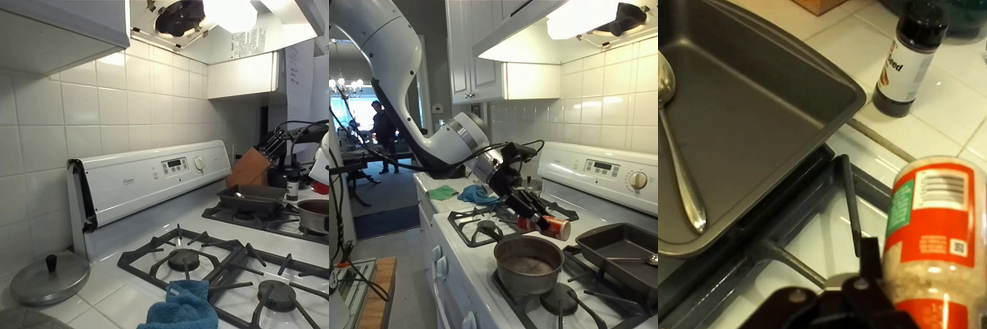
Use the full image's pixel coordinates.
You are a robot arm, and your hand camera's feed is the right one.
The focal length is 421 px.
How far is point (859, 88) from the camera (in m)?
0.36
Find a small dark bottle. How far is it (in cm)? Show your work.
Position in the image: (907, 64)
Opposite edges: (889, 50), (929, 65)
Size in the image = sqrt((929 - 889)^2 + (65 - 50)^2) = 43 px
Actual size ≈ 4.1 cm
Depth = focal length * actual size / size in the image = 421 * 4.1 / 43 = 40.1 cm
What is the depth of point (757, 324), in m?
0.10
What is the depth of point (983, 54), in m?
0.59
